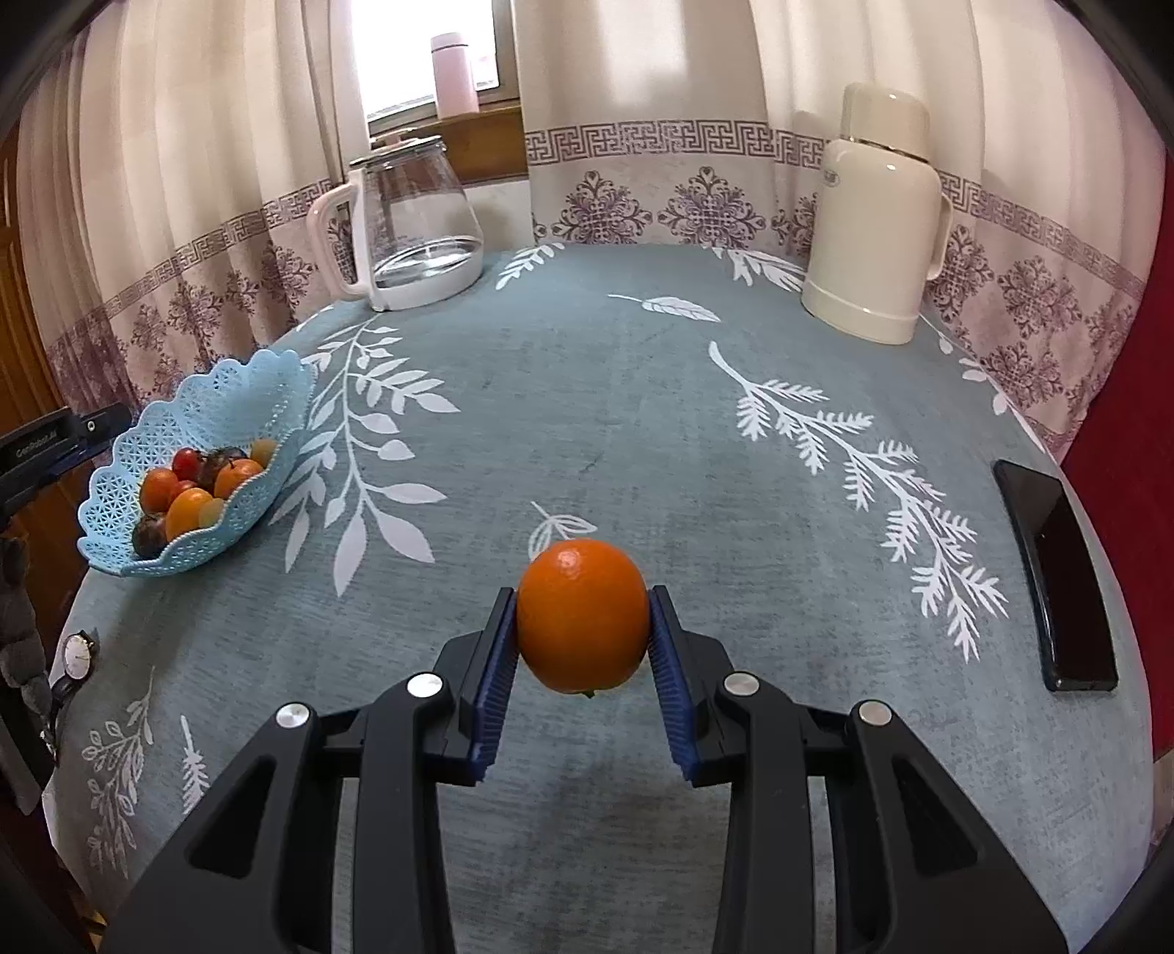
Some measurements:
**Question:** Tell me which of the orange located at (x=580, y=597) and the blue lattice basket located at (x=230, y=405) sits nearer to the lens. Answer in a sentence.
**Answer:** Looking at the orange located at (x=580, y=597) and the blue lattice basket located at (x=230, y=405), the camera sits closer to the orange.

**Question:** Could a parallel gripper set to 1 cm close around the orange located at (x=580, y=597)? Return a boolean.
**Answer:** False

**Question:** Not the pixel distance, the real one: how far is the blue lattice basket located at (x=230, y=405) from the kettle located at (x=417, y=240)? Round it. Answer in a sentence.
**Answer:** The distance separating the blue lattice basket located at (x=230, y=405) and the kettle located at (x=417, y=240) is roughly 28 cm.

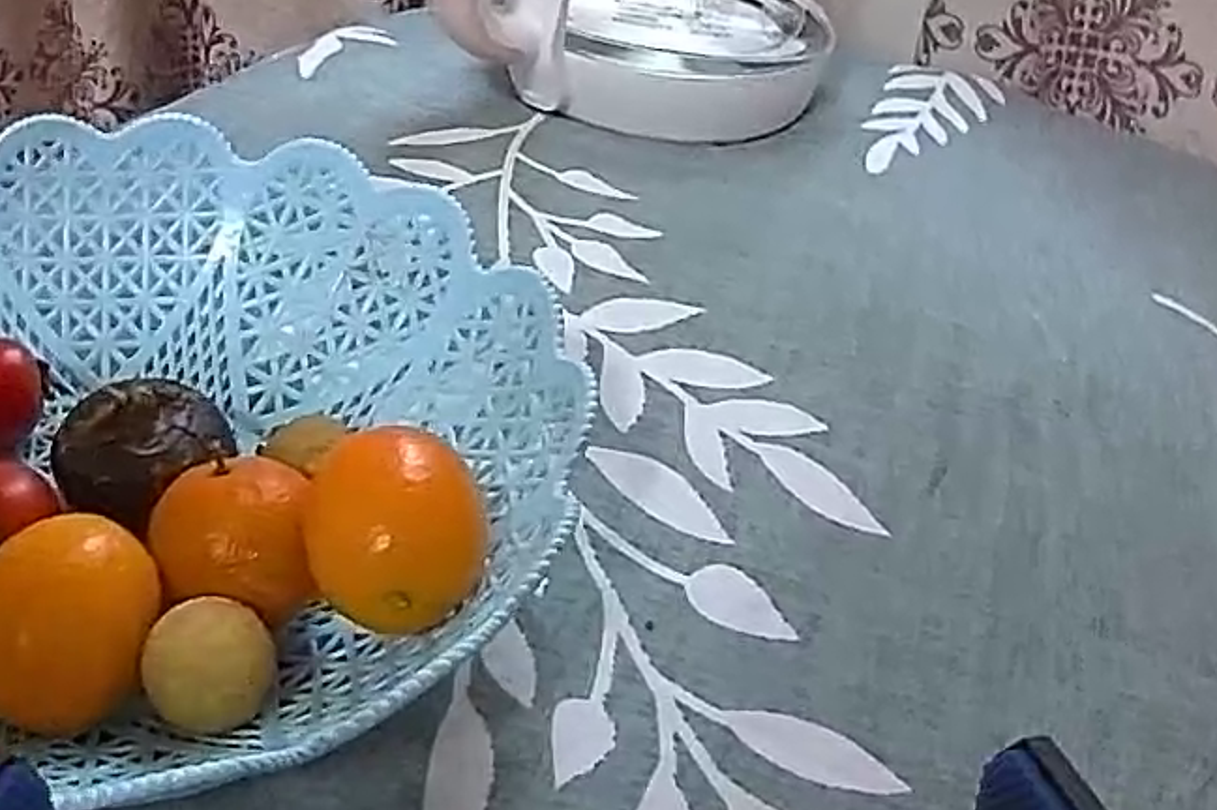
**Question:** Tell me which of the blue lattice basket located at (x=291, y=285) and the orange located at (x=394, y=505) sits nearer to the lens. Answer in a sentence.
**Answer:** Looking at the blue lattice basket located at (x=291, y=285) and the orange located at (x=394, y=505), the camera sits closer to the orange.

**Question:** Not the pixel distance, the real one: how far is the orange located at (x=394, y=505) from the blue lattice basket located at (x=291, y=285)? Round it. Answer in a sentence.
**Answer:** The distance separating the orange located at (x=394, y=505) and the blue lattice basket located at (x=291, y=285) is roughly 12 cm.

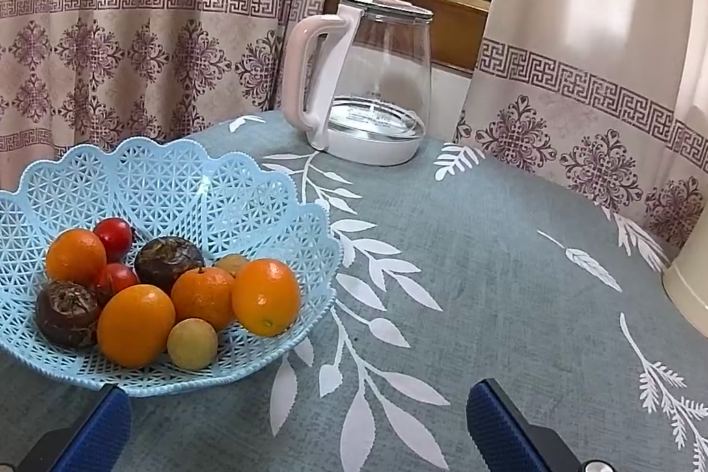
**Question:** Tell me which of the orange located at (x=266, y=297) and the kettle located at (x=365, y=109) sits nearer to the lens. Answer in a sentence.
**Answer:** Looking at the orange located at (x=266, y=297) and the kettle located at (x=365, y=109), the camera sits closer to the orange.

**Question:** Not the pixel distance, the real one: how far is the orange located at (x=266, y=297) from the kettle located at (x=365, y=109)? Round it. Answer in a sentence.
**Answer:** The distance separating the orange located at (x=266, y=297) and the kettle located at (x=365, y=109) is roughly 37 cm.

